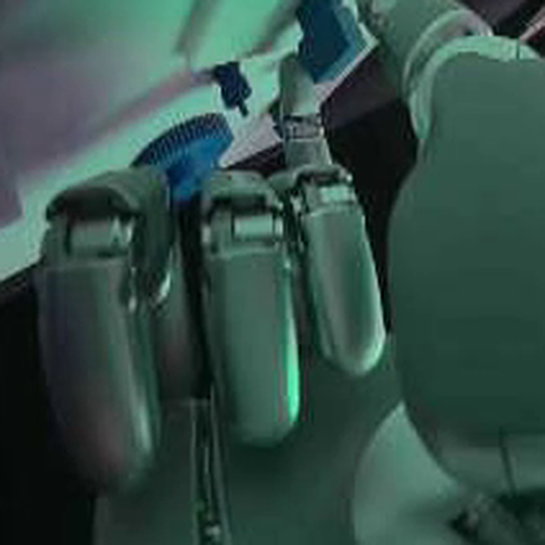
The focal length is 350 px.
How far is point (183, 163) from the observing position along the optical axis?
18.9 centimetres

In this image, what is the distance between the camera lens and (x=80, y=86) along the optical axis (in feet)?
0.341

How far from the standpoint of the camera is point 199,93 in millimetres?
160

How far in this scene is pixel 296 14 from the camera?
0.121m

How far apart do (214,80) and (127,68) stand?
0.170 ft

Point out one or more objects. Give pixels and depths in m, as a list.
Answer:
- small blue block (322, 24): 0.112 m

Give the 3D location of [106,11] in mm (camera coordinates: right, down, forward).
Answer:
(-50, -52, 82)

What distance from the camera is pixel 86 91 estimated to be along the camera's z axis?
108 mm

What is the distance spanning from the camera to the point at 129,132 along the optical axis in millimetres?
154

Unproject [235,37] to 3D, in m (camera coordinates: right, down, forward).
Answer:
(-0.017, -0.067, 0.116)

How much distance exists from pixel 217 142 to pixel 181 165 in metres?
0.023

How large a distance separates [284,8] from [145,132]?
0.281 feet

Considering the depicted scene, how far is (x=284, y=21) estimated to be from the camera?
0.123 meters

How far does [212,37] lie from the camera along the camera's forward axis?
0.109 metres
